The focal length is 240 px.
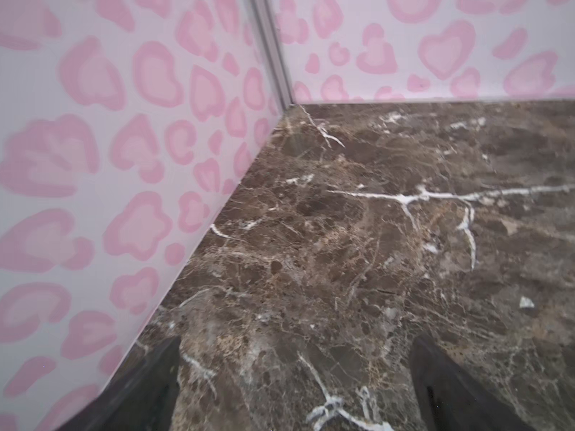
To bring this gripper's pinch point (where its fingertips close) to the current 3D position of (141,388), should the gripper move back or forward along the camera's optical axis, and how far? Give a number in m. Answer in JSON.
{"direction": "back", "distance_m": 0.022}

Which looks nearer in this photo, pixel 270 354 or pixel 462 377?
pixel 462 377

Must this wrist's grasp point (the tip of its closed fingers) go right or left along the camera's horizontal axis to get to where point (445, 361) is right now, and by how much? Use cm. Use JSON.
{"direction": "right", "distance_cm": 5.1}

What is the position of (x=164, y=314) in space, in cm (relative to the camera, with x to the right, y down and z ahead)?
(-15.7, 11.9, 31.3)

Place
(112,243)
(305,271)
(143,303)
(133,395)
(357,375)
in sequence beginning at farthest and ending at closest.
(143,303) → (112,243) → (305,271) → (357,375) → (133,395)

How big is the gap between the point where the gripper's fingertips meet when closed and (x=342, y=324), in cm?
16.2

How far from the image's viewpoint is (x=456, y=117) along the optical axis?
1.190ft

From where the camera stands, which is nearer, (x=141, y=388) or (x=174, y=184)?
(x=141, y=388)

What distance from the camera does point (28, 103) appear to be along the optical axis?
23.2 cm

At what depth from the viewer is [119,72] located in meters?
0.288

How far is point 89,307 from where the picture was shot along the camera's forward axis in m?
0.295

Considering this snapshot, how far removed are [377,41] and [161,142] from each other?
1.198ft

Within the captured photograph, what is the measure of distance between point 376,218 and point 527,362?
17.3 cm

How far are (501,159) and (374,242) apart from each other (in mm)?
193

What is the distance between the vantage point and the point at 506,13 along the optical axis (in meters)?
0.302

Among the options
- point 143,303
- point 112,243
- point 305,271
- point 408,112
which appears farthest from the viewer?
point 408,112

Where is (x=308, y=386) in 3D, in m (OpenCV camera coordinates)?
(0.019, 0.145, 0.219)

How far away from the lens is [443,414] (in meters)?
0.078

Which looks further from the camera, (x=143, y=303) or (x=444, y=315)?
(x=143, y=303)

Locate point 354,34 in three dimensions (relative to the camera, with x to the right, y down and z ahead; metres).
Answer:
(0.111, -0.279, 0.394)

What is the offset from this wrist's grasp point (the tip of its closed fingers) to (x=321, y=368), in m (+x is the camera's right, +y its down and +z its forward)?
(0.029, 0.083, 0.128)

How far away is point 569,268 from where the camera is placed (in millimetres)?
210

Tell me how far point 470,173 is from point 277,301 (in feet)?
0.914

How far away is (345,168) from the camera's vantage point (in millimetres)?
363

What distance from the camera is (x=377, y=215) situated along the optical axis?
29.8cm

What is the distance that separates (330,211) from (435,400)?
250 millimetres

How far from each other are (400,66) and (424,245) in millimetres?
298
